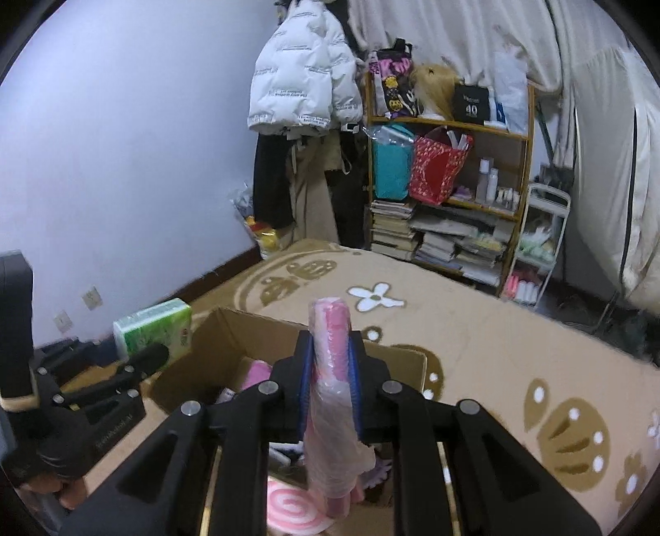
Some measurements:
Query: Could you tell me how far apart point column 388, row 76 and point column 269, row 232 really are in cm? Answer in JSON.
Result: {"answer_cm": 91.6}
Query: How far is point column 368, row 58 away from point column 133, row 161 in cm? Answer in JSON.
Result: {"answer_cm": 110.7}
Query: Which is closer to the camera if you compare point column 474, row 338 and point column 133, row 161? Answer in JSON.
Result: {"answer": "point column 474, row 338"}
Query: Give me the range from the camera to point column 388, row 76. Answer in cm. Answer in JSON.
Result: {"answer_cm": 76.6}
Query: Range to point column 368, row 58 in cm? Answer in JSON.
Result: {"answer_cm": 80.1}
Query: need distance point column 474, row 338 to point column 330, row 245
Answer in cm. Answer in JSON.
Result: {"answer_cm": 43.4}
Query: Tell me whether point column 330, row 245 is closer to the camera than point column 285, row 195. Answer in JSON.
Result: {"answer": true}
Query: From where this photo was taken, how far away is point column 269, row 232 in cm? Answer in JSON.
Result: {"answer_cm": 123.5}
